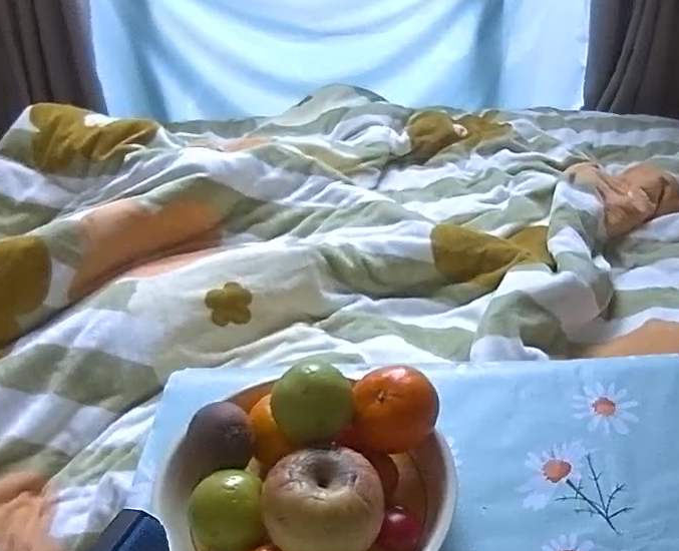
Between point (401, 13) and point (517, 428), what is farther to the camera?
point (401, 13)

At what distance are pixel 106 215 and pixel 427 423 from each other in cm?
70.6

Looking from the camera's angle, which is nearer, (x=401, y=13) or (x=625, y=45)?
(x=625, y=45)

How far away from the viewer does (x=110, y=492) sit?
62.3 cm

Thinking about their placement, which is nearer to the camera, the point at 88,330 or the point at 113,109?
the point at 88,330

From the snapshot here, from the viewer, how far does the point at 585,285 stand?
2.416 feet

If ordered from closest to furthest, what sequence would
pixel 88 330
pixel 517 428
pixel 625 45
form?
1. pixel 517 428
2. pixel 88 330
3. pixel 625 45

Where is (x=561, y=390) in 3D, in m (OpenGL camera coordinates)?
(0.175, -0.090, -0.464)

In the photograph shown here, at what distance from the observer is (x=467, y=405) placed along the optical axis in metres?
0.462

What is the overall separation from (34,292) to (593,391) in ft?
2.540

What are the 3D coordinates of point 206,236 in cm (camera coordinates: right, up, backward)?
(-21.7, 6.5, -98.9)

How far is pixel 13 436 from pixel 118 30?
1.175 metres

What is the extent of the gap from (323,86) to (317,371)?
1.206 meters

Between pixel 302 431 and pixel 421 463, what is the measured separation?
0.095 m

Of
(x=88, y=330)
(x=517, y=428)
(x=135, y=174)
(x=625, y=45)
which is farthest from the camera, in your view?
(x=625, y=45)

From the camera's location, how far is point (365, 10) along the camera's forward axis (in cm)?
150.2

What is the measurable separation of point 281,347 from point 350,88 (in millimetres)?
837

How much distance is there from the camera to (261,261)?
887 mm

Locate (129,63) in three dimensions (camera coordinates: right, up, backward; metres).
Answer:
(-0.582, 0.581, -1.556)

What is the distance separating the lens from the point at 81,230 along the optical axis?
0.891 meters

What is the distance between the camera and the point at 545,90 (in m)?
1.615

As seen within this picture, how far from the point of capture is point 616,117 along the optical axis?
1319mm

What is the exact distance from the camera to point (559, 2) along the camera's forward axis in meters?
1.476
